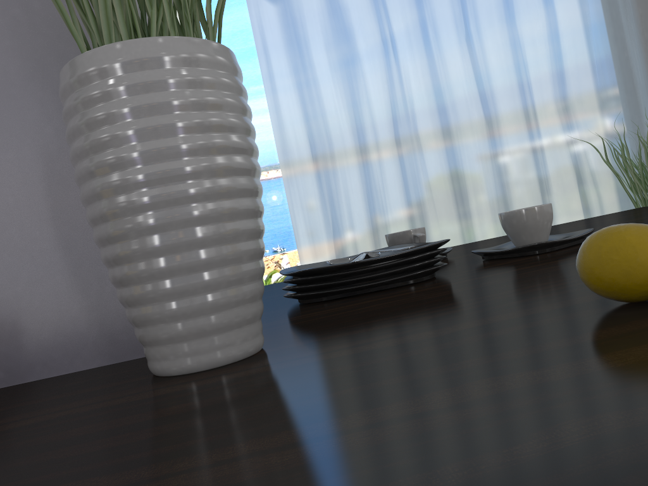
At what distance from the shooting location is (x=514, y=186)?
3.69 m

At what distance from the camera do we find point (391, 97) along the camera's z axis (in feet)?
11.7

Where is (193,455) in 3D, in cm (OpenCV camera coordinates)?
(-6, 9, 24)

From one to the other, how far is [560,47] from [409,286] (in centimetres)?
364

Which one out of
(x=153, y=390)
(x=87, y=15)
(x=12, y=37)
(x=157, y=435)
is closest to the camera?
(x=157, y=435)

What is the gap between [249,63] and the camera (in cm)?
372

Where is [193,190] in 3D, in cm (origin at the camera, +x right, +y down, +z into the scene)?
(-9, -4, 40)

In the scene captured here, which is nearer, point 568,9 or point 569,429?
point 569,429

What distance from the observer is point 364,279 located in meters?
0.71

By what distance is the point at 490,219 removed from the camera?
3.62 meters

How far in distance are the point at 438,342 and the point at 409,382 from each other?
8 centimetres

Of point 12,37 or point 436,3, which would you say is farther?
point 436,3

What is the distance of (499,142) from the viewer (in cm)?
369

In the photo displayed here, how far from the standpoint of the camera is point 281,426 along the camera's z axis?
0.25 meters

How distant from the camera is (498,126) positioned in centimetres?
369

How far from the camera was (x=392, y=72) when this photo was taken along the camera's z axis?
360 centimetres

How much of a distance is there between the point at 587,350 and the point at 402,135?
3423 mm

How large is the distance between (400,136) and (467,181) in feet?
1.74

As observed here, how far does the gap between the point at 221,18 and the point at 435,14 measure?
3520 mm

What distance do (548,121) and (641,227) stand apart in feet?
12.0

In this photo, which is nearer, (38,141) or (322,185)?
(38,141)

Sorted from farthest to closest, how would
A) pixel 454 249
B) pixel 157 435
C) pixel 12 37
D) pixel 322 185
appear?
pixel 322 185 → pixel 454 249 → pixel 12 37 → pixel 157 435

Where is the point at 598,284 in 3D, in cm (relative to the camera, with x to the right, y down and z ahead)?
(17, 3, 35)
